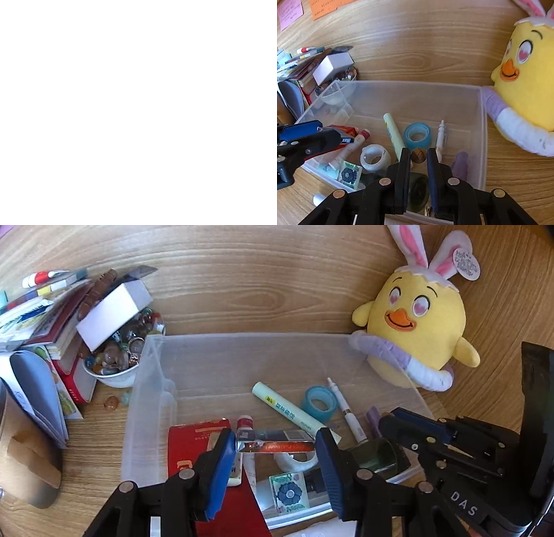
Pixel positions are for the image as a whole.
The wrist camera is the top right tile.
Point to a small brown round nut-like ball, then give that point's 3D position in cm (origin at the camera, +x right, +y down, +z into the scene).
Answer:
(418, 155), at (0.3, 3.7, 12.6)

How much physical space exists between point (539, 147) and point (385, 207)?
0.461 feet

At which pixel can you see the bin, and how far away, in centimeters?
[419, 91], 20.9 centimeters

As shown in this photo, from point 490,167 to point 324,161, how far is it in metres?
0.23

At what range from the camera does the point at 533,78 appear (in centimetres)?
11.1

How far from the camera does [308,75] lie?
0.27 m

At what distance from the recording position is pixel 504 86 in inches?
5.99

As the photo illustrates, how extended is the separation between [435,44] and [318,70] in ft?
0.81

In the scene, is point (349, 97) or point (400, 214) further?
point (349, 97)

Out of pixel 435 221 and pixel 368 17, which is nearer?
pixel 435 221

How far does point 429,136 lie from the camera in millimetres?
200

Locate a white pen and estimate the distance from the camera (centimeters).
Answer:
(440, 137), 20.4 centimeters

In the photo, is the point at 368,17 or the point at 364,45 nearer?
the point at 368,17

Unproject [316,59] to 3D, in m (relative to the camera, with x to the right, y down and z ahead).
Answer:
(-0.207, -0.113, 0.247)

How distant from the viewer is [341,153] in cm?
18.3

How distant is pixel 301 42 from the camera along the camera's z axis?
30.2cm

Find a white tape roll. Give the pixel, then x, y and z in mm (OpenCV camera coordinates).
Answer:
(374, 157), at (-54, 59, 184)

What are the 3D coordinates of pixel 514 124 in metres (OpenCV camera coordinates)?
(0.097, 0.011, 0.122)

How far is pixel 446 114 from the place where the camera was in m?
0.22

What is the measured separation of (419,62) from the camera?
0.933 feet

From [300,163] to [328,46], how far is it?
32.9cm
